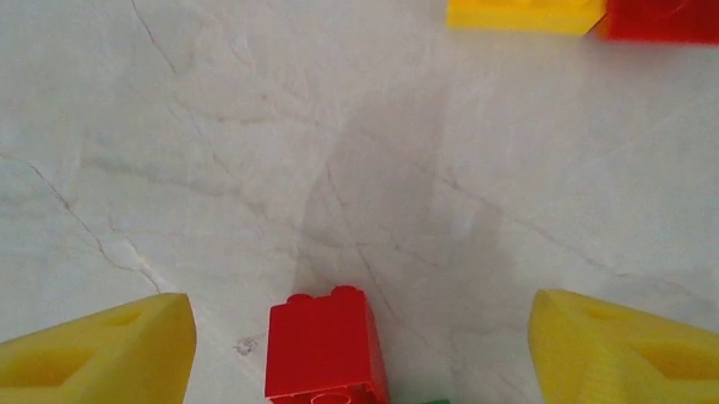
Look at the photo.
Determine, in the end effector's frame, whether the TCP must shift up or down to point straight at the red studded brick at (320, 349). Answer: Down
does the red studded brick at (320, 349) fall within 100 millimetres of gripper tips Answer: Yes
